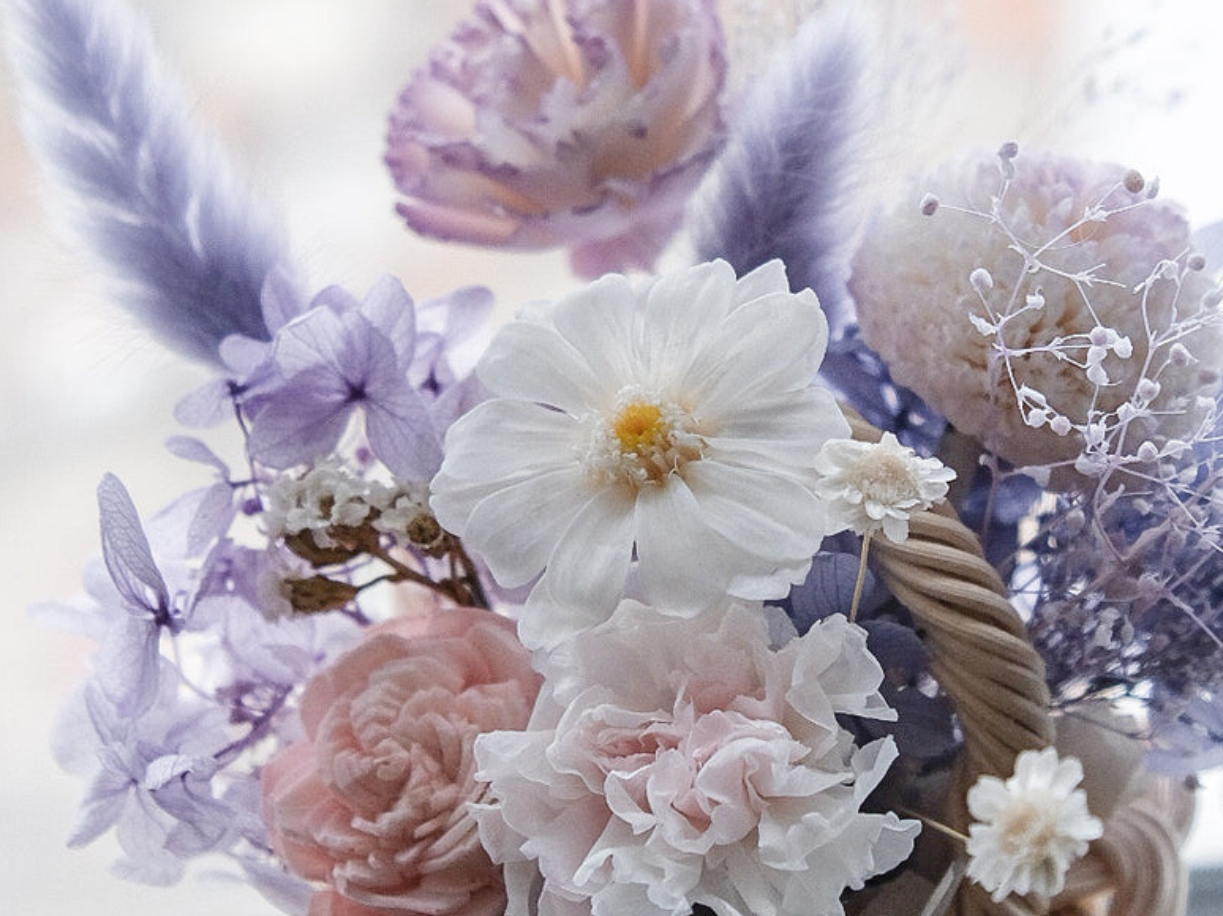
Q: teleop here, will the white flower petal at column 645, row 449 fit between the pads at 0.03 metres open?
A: No.
